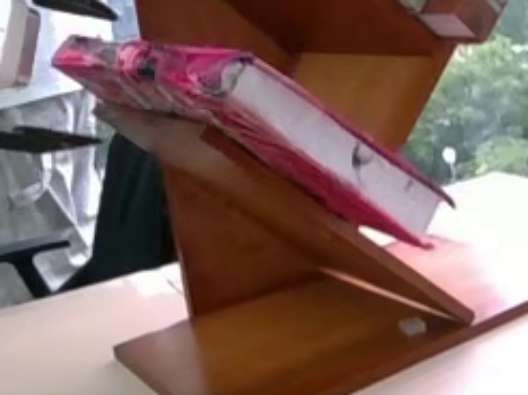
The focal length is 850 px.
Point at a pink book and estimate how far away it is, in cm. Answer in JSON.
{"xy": [250, 114], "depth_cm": 37.3}
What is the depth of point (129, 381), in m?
0.54
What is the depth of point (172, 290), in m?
0.69
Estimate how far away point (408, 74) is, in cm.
49.1
